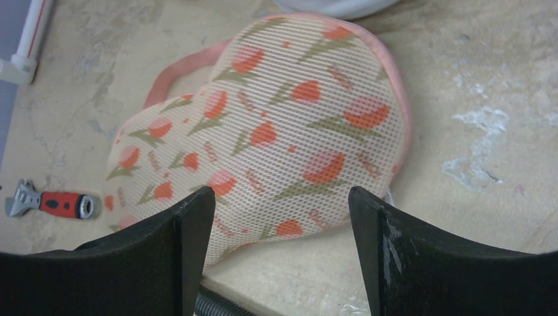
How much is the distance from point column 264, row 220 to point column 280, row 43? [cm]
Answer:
13.5
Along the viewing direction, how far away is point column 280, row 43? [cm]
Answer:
21.8
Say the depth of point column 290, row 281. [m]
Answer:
0.250
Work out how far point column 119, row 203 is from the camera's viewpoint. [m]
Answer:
0.285
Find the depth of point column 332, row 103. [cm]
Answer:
19.8
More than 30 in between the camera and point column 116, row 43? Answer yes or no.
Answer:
no
